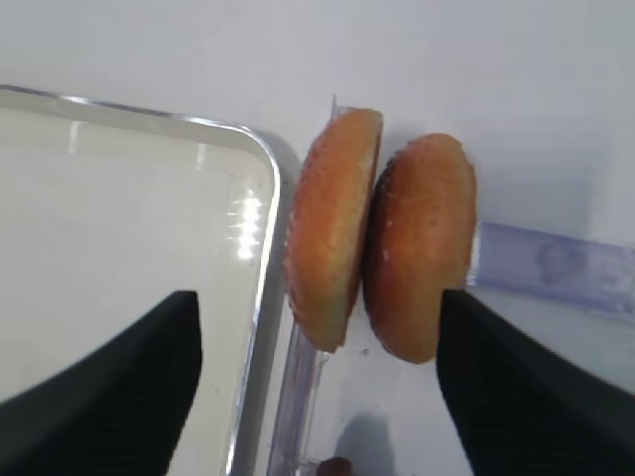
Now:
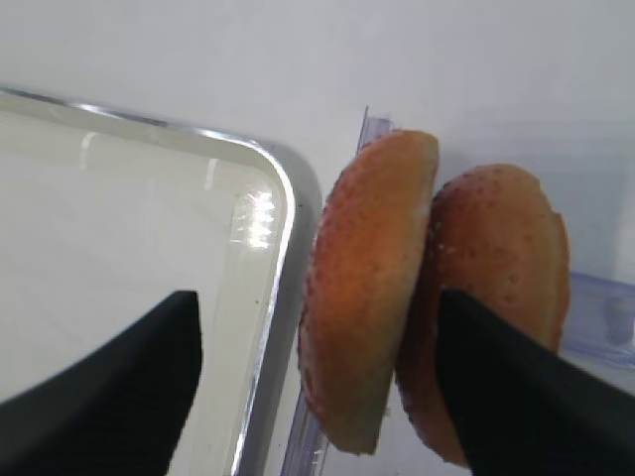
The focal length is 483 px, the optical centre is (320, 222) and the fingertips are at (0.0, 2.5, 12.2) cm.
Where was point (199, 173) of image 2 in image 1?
[192, 156]
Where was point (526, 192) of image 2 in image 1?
[448, 150]
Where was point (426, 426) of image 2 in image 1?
[387, 336]
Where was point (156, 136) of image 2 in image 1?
[154, 125]
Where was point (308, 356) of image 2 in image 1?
[291, 276]
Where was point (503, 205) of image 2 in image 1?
[431, 159]
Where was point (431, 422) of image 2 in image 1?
[390, 331]
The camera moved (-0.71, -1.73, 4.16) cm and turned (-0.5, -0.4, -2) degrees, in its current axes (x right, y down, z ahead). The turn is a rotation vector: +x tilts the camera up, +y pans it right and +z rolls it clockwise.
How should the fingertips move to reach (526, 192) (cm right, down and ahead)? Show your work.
In image 1: (448, 150)
Lens distortion: small
Without the rotation = (448, 150) rotated by (0.5, 0.4, 2) degrees = (454, 150)
Disparity in x = 454 - 526 = -72 px
Pixels from centre = 454 - 320 = 134 px
Depth = (focal length × move right - pixels from centre × move ahead) / disparity = (483 × (-0.71) - 134 × 4.16) / (-72) = (-342.93 - 557.44) / (-72) = -900.37 / (-72) = 12.5 cm
Right of the camera = (x - centre x) × depth / focal length = (526 - 320) × 12.5 / 483 = 5.3 cm
Down from the camera = (y - centre y) × depth / focal length = (192 - 222) × 12.5 / 483 = -0.8 cm
From the fingertips = (right, down, depth) - fingertips = (5.3, -0.8, 12.5) - (0.0, 2.5, 12.2) = (5.3, -3.3, 0.3) cm
Would closing now pinch that exact spot? no
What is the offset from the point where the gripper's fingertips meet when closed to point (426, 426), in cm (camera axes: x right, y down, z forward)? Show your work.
In image 1: (387, 336)
Lens distortion: small
Without the rotation = (387, 336) rotated by (0.5, 0.4, 2) degrees = (386, 334)
Disparity in y = 334 - 426 = -92 px
Pixels from centre = 334 - 222 = 112 px
Depth = (focal length × move down - pixels from centre × move ahead) / disparity = (483 × (-1.73) - 112 × 4.16) / (-92) = (-835.59 - 465.92) / (-92) = -1301.51 / (-92) = 14.1 cm
Right of the camera = (x - centre x) × depth / focal length = (426 - 320) × 14.1 / 483 = 3.1 cm
Down from the camera = (y - centre y) × depth / focal length = (426 - 222) × 14.1 / 483 = 6.0 cm
From the fingertips = (right, down, depth) - fingertips = (3.1, 6.0, 14.1) - (0.0, 2.5, 12.2) = (3.1, 3.5, 1.9) cm
Would closing now pinch that exact spot? no
